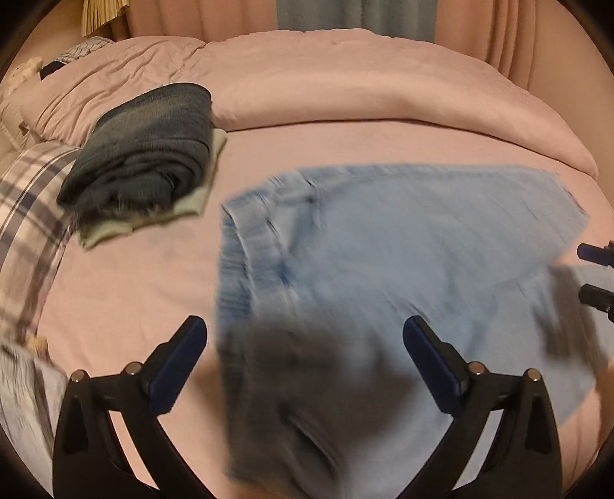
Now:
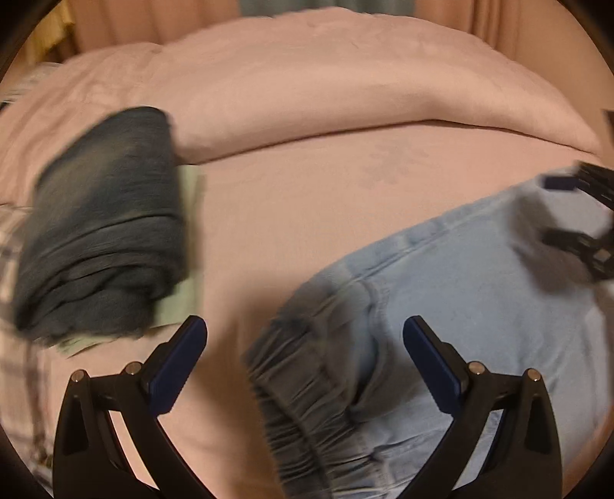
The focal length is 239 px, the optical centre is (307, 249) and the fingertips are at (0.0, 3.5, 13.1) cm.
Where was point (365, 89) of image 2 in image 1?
[350, 91]
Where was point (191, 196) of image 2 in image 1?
[217, 147]
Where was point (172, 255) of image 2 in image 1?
[200, 164]
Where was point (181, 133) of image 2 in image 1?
[215, 107]
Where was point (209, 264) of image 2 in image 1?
[218, 184]
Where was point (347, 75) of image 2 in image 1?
[340, 81]
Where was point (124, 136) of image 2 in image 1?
[179, 97]
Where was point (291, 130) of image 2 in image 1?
[293, 114]
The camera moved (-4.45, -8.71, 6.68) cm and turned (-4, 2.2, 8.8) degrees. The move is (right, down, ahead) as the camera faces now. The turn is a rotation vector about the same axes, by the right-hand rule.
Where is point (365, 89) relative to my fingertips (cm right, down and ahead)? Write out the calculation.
Match in image 1: (350, 91)
Lens distortion: too large to triangulate
Estimated depth ~ 19.5 cm
Right of the camera ~ 5.7 cm
Down from the camera ~ -16.0 cm
From the fingertips = (right, down, depth) - fingertips = (5.7, -16.0, 19.5) - (0.0, 3.5, 13.1) = (5.7, -19.5, 6.4) cm
Would the fingertips close on that exact spot? no
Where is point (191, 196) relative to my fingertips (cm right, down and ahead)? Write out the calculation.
Match in image 1: (217, 147)
Lens distortion: too large to triangulate
Estimated depth ~ 21.2 cm
Right of the camera ~ -11.5 cm
Down from the camera ~ -5.2 cm
From the fingertips = (right, down, depth) - fingertips = (-11.5, -5.2, 21.2) - (0.0, 3.5, 13.1) = (-11.5, -8.7, 8.1) cm
Would the fingertips close on that exact spot? no
